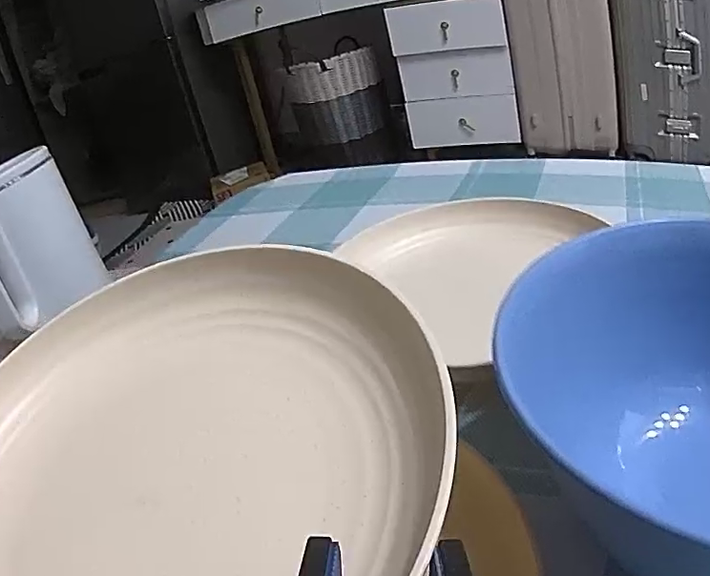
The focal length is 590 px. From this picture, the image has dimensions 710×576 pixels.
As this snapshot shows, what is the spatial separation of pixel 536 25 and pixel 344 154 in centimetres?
84.2

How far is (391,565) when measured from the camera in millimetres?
142

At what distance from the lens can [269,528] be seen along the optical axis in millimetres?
165

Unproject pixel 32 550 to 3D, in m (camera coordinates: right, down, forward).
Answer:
(-0.119, 0.089, 0.172)

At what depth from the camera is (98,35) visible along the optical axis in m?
2.135

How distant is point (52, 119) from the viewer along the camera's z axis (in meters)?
2.524

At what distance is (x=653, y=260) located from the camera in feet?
0.776

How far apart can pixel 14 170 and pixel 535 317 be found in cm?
58.1

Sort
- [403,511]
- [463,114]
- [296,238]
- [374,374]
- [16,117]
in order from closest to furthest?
[403,511], [374,374], [296,238], [463,114], [16,117]

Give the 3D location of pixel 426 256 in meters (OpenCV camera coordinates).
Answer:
(0.054, -0.025, 0.446)

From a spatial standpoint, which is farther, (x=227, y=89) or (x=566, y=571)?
(x=227, y=89)

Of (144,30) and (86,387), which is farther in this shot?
(144,30)

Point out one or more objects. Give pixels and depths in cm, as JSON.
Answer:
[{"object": "large cream plate", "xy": [181, 461], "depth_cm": 19.2}]

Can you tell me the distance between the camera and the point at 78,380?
0.233m

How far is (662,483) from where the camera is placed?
211 mm

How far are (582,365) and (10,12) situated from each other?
120.20 inches

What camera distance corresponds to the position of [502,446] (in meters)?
0.274

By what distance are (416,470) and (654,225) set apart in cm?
16.1
